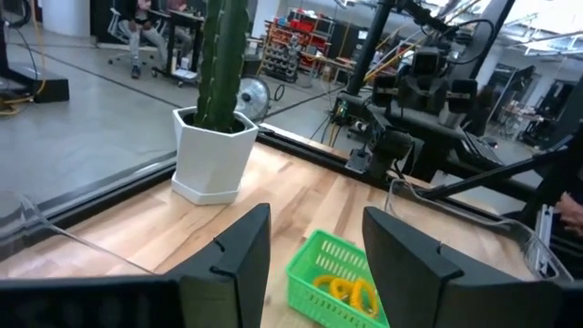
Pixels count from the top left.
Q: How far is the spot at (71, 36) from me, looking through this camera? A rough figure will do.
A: Looks like 171 in.
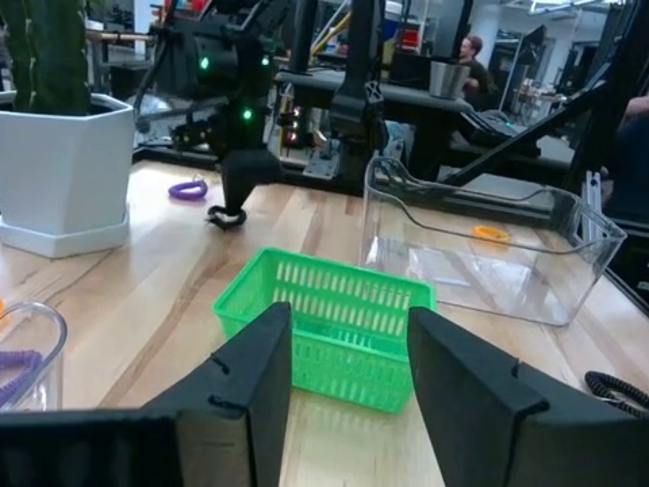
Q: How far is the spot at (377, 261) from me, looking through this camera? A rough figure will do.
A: Looks like 20 in.
